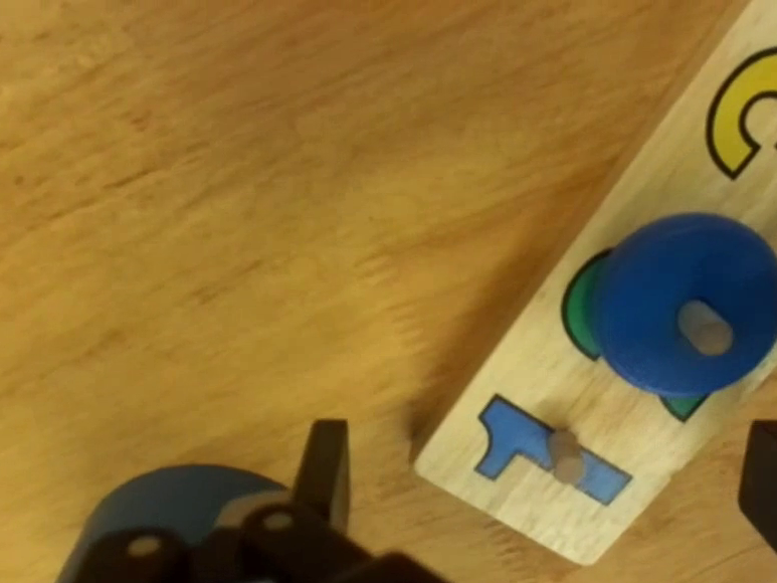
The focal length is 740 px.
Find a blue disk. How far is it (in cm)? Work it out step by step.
Position in the image: (650, 303)
Edges: (603, 357), (773, 253)
Apparent span = √((773 − 603)² + (357 − 253)²) = 199 px
Real span ≈ 3.7 cm
Depth = focal length × real span / apparent span = 740 × 3.7 / 199 = 13.8 cm
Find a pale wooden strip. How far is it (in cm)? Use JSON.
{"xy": [614, 412], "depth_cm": 16.9}
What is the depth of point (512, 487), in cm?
17.8
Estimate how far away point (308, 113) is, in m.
0.154
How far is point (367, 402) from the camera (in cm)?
18.0
